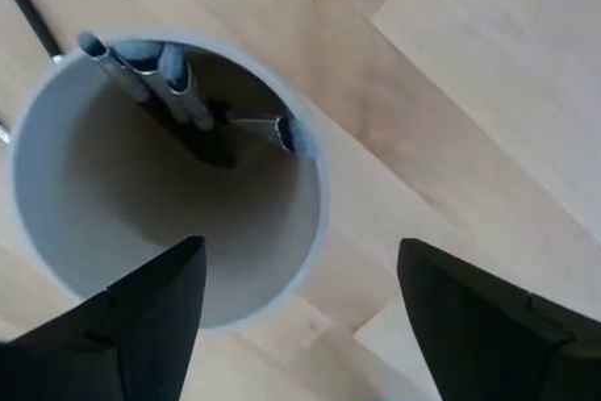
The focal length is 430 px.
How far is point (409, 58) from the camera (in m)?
0.22
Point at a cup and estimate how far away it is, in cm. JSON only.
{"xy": [117, 193], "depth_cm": 15.2}
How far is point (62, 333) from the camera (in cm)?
6.0
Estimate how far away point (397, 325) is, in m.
0.27
